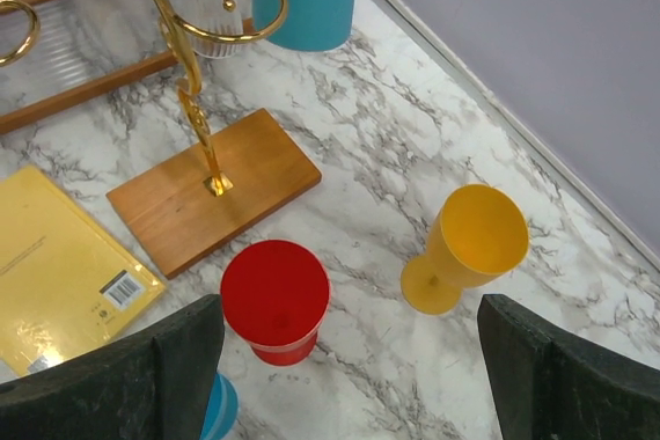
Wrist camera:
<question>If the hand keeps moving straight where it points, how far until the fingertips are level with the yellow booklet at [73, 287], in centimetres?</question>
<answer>18.5 centimetres</answer>
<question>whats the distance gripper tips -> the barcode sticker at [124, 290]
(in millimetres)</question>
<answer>408 millimetres</answer>
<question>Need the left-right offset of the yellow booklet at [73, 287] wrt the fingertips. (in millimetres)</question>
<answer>left: 296 millimetres</answer>
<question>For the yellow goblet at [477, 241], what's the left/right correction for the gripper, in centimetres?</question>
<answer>right: 11.3 centimetres</answer>
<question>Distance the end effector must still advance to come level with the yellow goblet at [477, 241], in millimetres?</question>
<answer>206 millimetres</answer>
